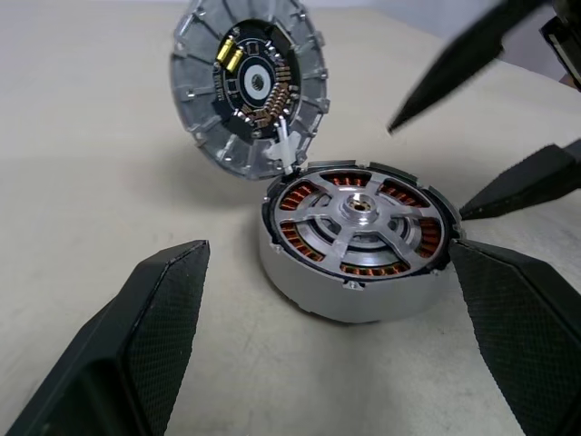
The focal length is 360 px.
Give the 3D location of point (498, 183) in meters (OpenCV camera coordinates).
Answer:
(0.083, -0.016, 0.138)

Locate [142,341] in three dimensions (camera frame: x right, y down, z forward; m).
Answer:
(-0.025, 0.020, 0.060)

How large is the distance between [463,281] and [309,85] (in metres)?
0.09

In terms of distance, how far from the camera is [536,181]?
0.13 metres

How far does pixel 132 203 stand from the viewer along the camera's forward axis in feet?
0.52

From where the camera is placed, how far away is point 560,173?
0.408ft

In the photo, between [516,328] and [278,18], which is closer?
[516,328]

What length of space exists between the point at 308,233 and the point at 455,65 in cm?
9.7

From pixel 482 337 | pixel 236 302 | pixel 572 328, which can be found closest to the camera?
pixel 572 328

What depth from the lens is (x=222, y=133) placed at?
0.385 ft

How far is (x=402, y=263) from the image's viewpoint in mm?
112

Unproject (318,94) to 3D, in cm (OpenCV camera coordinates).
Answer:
(1.2, -5.2, 14.1)

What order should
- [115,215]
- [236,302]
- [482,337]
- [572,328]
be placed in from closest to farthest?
[572,328]
[482,337]
[236,302]
[115,215]

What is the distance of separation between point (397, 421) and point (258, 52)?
122 millimetres

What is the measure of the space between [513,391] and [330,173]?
3.90 inches

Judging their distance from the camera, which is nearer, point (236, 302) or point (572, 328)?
point (572, 328)

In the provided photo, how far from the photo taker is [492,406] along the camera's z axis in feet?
0.28

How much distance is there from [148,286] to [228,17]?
0.292ft

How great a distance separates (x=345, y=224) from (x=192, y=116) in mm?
60

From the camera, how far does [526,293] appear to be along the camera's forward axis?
2.66 inches

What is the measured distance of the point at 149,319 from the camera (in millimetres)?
63

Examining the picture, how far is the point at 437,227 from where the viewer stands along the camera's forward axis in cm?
12.2

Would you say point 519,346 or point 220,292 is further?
point 220,292
